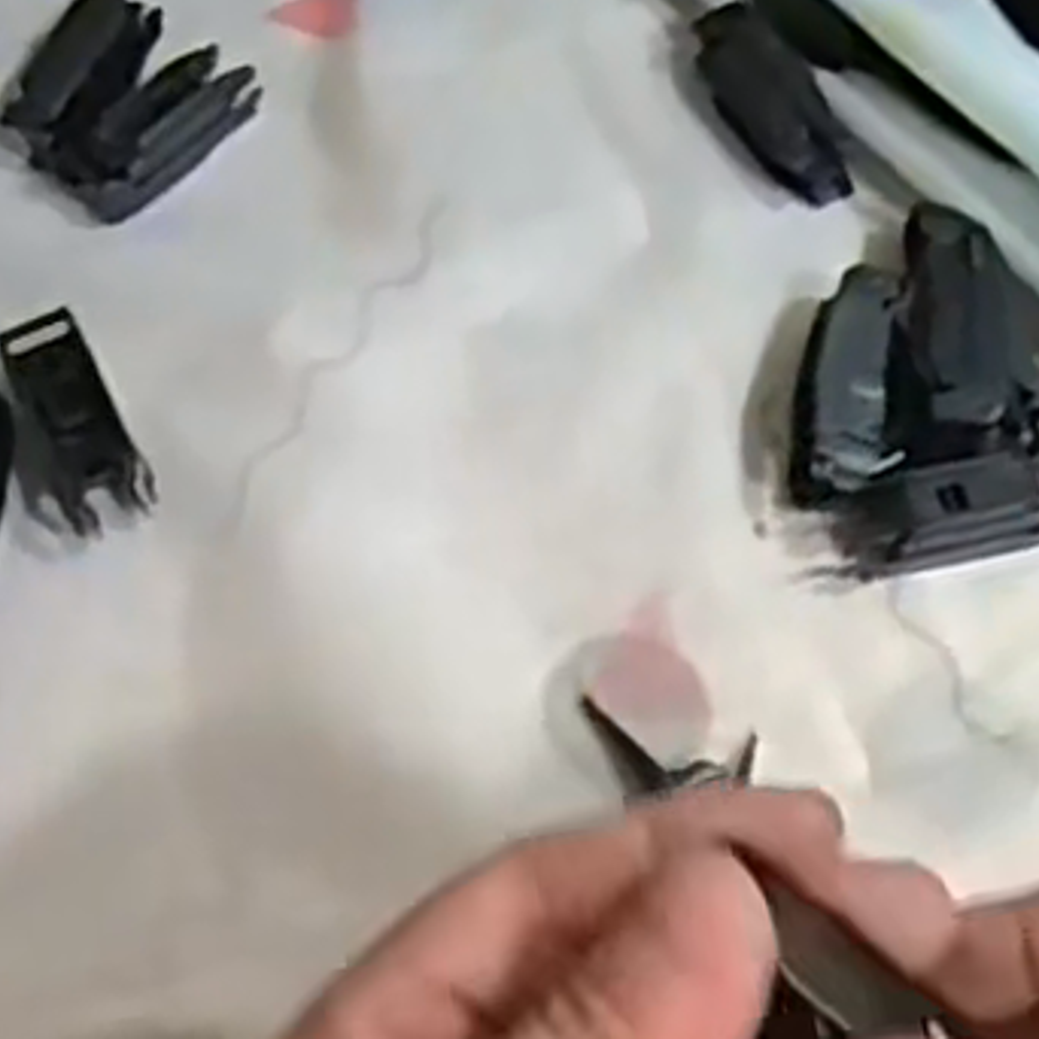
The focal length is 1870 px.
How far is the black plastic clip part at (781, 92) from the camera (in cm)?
41.4
